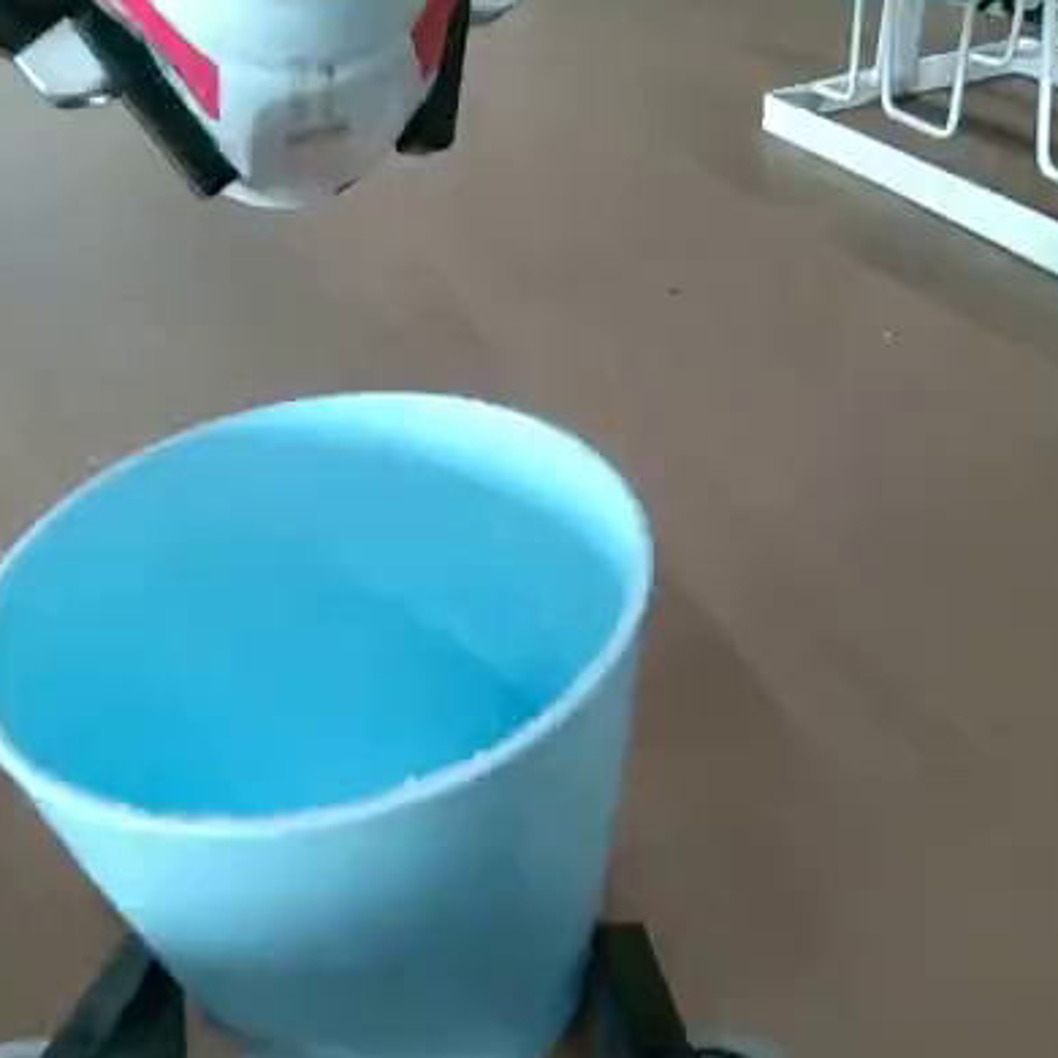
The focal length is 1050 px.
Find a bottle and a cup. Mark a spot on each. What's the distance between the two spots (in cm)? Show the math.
Bottle: at (280, 42), depth ≈ 15.3 cm
Cup: at (313, 752), depth ≈ 17.1 cm
Offset in the image plane ≈ 10.7 cm
Depth offset = 17.1 - 15.3 = 1.8 cm
Distance = sqrt(offset in the image plane^2 + depth offset^2) = sqrt(10.7^2 + 1.8^2) = 10.9 cm
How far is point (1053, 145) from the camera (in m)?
0.392
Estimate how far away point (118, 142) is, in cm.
58.7
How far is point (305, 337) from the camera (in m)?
0.358
